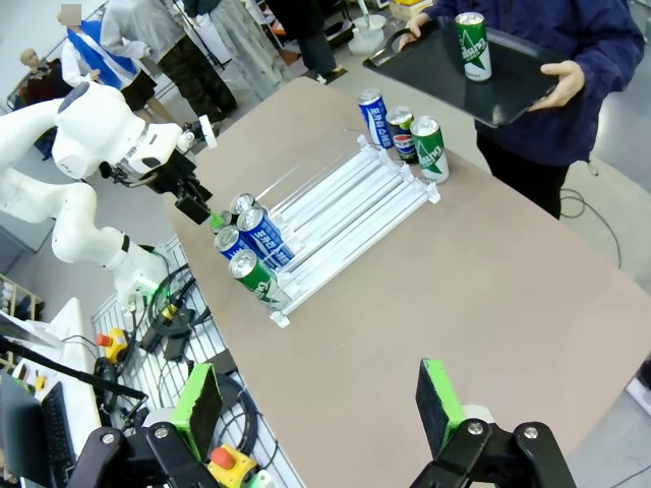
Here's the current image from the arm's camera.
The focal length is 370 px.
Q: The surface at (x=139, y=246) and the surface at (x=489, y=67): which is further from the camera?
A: the surface at (x=139, y=246)
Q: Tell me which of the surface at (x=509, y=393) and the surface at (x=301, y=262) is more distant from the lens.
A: the surface at (x=301, y=262)
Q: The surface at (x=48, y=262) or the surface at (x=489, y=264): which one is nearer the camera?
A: the surface at (x=489, y=264)
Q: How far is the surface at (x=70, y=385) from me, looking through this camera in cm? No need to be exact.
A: 92 centimeters
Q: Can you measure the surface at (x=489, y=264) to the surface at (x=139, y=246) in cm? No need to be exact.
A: 96 centimeters
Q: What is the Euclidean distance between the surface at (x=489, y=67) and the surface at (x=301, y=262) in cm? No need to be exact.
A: 50 centimeters
